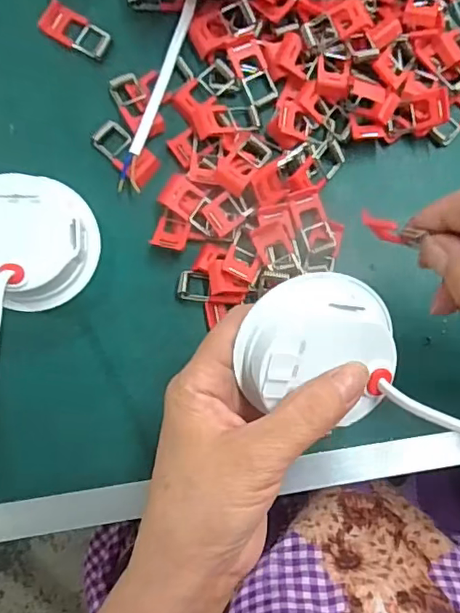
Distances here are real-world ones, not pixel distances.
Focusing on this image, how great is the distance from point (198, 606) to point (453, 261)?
0.172 metres

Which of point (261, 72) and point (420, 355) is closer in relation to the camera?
point (420, 355)

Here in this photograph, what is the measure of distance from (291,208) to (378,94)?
0.254ft

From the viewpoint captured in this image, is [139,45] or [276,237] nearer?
[276,237]

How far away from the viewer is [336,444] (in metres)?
0.298

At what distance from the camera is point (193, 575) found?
0.205 m

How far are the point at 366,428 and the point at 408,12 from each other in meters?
0.232

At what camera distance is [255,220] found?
317mm

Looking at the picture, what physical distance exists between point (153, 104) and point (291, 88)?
77 millimetres

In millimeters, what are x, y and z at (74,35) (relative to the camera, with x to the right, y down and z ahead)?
(-82, -146, 343)

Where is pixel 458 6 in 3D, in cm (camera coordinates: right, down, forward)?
(13.4, -17.3, 33.2)

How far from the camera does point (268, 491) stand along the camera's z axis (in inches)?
8.07

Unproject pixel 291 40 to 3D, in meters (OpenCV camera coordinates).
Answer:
(0.036, -0.143, 0.323)

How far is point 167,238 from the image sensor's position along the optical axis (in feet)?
1.026

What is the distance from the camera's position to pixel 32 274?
0.993ft

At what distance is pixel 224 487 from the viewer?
7.97 inches

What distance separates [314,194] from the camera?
1.032ft

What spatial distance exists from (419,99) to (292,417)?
0.205 meters

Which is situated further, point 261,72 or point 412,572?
point 261,72

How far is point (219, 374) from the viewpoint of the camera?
0.767 feet
